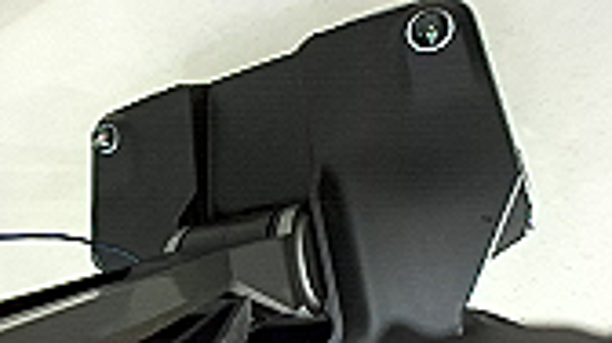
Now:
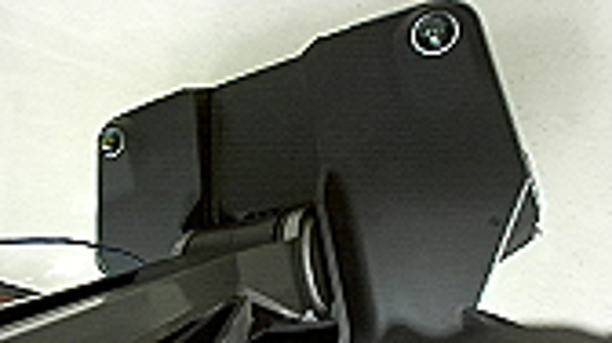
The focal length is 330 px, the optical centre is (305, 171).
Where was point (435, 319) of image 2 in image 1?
[428, 314]
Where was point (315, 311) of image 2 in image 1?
[308, 307]
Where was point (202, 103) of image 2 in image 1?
[197, 100]
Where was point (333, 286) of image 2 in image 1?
[325, 281]
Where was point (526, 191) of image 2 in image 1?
[519, 187]
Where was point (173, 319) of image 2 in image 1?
[165, 314]
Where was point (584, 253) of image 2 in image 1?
[577, 250]
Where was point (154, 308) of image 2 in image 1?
[146, 303]
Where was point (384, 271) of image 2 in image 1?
[378, 267]
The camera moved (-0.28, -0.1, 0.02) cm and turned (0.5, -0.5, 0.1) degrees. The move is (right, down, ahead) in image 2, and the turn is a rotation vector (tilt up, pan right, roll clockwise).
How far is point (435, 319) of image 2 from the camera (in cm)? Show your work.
Same point in image 1: (428, 314)
Lens distortion: small
With the camera's turn undone = (428, 314) rotated by (-0.5, 0.5, -0.1) degrees = (432, 318)
Disparity in x = 432 - 435 = -3 px, too small to triangulate
Depth by eye ≈ 36.1 cm
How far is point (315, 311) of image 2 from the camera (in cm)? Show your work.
Same point in image 1: (308, 307)
Lens distortion: small
With the camera's turn undone = (308, 307) rotated by (-0.5, 0.5, -0.1) degrees = (311, 310)
Disparity in x = 311 - 315 = -4 px, too small to triangulate
Depth by eye ≈ 34.5 cm
